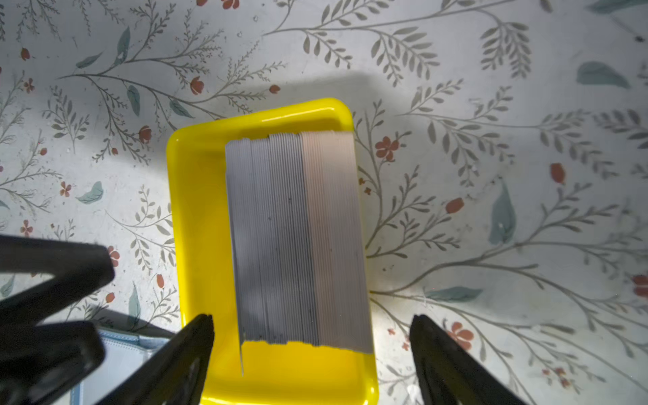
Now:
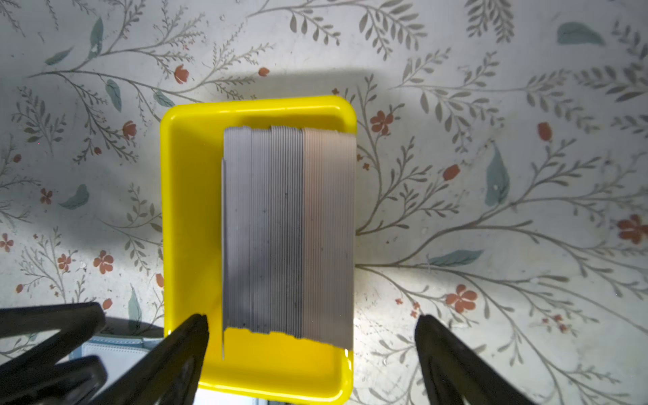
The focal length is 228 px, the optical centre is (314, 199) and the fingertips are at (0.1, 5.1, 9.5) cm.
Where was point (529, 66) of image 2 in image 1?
[545, 103]
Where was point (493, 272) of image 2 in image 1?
[493, 314]
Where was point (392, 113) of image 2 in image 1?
[398, 140]
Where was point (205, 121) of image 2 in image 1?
[210, 137]
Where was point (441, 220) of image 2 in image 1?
[441, 254]
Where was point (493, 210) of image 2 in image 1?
[496, 249]
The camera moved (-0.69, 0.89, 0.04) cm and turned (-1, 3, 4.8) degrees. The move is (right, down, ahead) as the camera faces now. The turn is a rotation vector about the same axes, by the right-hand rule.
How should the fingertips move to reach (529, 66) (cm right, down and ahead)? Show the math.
In image 1: (545, 103)
Lens distortion: small, but non-square pixels can throw off triangulation
Depth by eye ~ 12.2 cm
Right of the camera ~ 11.6 cm
Down from the camera ~ -6.7 cm
Offset = (right, down, depth) - fingertips = (11.6, -6.7, 12.2) - (0.1, 5.1, 9.5) = (11.5, -11.8, 2.7) cm
If I closed now, would that point be between the fingertips? no
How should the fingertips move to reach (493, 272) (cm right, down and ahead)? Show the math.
In image 1: (493, 314)
Lens distortion: small, but non-square pixels can throw off triangulation
Depth by eye ~ 12.8 cm
Right of the camera ~ 10.2 cm
Down from the camera ~ 3.9 cm
Offset = (right, down, depth) - fingertips = (10.2, 3.9, 12.8) - (0.1, 5.1, 9.5) = (10.1, -1.2, 3.3) cm
If I closed now, would that point be between the fingertips? no
